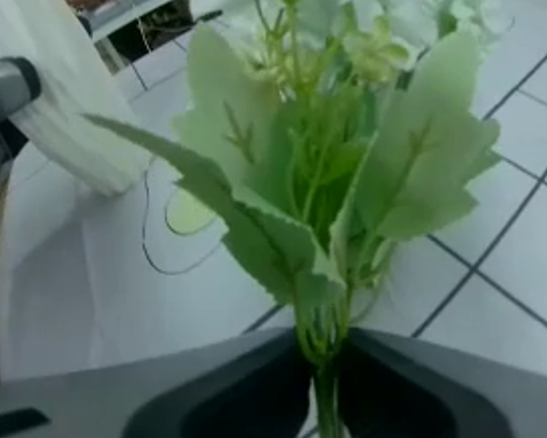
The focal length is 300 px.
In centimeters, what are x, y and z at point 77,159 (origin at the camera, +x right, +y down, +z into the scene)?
(-13.6, -3.7, 19.4)

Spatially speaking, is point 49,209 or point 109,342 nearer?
point 109,342

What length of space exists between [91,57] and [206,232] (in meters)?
0.13

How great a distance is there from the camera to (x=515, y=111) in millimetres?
152

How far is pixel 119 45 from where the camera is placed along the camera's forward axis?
6.619ft

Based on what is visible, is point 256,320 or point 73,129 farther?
point 73,129

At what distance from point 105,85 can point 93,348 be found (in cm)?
15.8

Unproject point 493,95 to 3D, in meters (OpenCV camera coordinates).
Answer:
(0.152, -0.084, 0.165)

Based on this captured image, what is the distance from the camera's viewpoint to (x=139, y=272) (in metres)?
0.18

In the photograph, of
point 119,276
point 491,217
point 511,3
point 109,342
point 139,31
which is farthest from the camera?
point 139,31

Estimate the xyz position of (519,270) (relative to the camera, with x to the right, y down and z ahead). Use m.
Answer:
(0.108, 0.027, 0.109)

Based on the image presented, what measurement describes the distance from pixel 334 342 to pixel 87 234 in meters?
0.20

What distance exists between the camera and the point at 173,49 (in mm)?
374

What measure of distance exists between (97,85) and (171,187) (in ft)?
0.27

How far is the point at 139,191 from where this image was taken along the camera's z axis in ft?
0.72

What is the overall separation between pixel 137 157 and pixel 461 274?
222mm

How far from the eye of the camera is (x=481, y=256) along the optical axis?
0.391 ft

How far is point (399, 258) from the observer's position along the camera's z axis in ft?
0.44

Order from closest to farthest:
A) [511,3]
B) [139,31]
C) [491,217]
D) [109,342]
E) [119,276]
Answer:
[491,217] → [109,342] → [119,276] → [511,3] → [139,31]

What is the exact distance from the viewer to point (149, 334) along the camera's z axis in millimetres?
155

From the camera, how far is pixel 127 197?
0.22m

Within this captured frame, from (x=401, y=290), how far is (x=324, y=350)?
4.7cm

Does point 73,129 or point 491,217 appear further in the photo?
point 73,129
